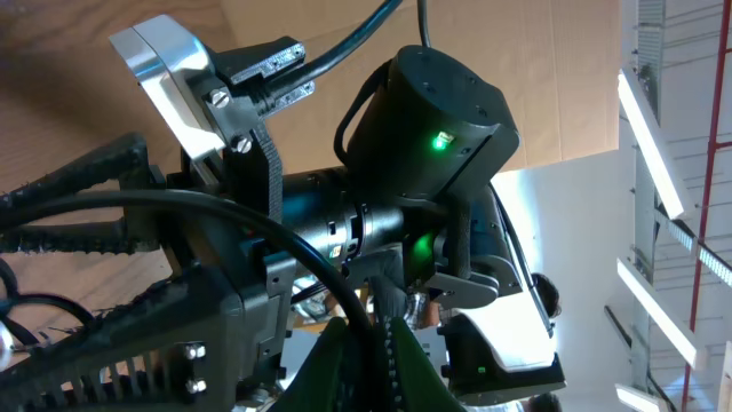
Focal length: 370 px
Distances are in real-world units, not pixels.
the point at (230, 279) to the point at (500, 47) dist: 80.9 cm
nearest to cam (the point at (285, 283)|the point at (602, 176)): the point at (285, 283)
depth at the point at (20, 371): 10.9 cm
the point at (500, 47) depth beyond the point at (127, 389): 64.6 cm
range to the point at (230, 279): 12.7 cm
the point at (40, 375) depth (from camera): 11.0 cm
